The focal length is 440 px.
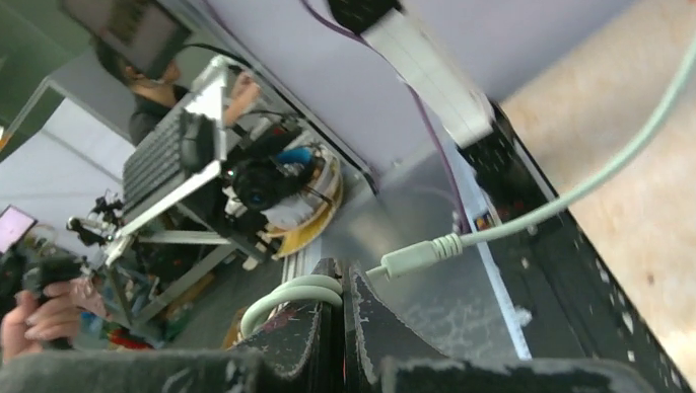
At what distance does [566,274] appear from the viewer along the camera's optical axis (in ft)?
1.71

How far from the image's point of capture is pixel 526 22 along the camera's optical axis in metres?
0.81

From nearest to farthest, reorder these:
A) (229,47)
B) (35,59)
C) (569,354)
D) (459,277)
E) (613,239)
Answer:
(569,354) → (613,239) → (459,277) → (229,47) → (35,59)

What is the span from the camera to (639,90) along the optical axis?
2.018 ft

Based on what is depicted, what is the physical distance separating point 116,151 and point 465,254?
311.8cm

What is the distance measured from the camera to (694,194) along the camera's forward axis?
471 millimetres

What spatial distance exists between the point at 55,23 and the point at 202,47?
2810 mm

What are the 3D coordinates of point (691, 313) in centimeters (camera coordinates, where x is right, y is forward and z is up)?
(32.6, 40.6, -11.1)

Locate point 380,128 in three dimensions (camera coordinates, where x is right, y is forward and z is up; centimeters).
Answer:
(7.0, 93.5, 14.5)

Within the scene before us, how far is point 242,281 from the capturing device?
290.6 centimetres

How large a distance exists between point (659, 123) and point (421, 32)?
32.7 cm

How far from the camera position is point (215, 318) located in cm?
287.4

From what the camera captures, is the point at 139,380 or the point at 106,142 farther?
the point at 106,142

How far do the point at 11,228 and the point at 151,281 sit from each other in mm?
989

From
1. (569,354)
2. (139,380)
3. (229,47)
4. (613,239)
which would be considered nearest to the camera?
(139,380)

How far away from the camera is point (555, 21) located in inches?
31.74

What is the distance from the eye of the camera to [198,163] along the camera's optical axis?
705 mm

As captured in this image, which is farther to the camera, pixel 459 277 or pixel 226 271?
pixel 226 271

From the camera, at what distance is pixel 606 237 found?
51.7cm

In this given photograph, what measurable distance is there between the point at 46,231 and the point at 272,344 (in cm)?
365.0

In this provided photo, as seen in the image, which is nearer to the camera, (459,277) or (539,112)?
(459,277)

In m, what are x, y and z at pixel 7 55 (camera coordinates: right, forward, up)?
(-2.326, 3.001, 0.967)

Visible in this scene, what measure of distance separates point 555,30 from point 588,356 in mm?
619
